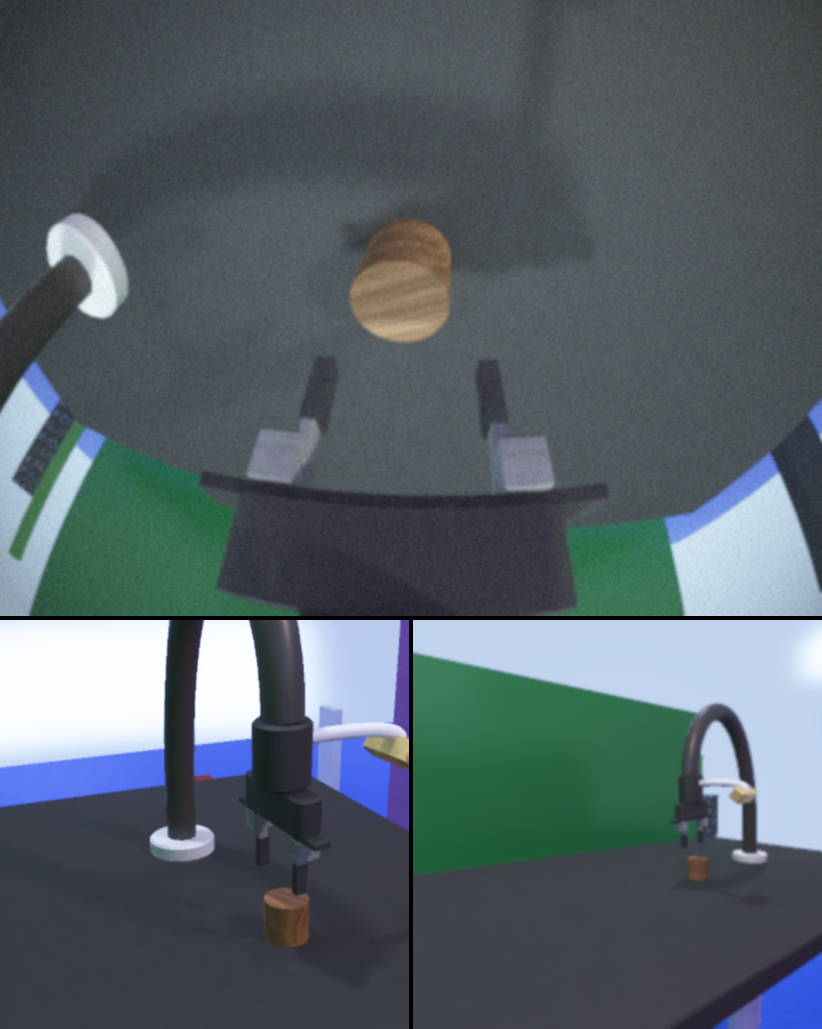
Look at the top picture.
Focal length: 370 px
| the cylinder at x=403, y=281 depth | 6.3 in. |
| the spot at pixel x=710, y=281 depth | 7.3 in. |
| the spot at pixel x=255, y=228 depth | 7.8 in. |
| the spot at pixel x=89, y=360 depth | 12.4 in. |
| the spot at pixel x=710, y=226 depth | 6.5 in. |
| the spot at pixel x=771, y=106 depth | 4.4 in. |
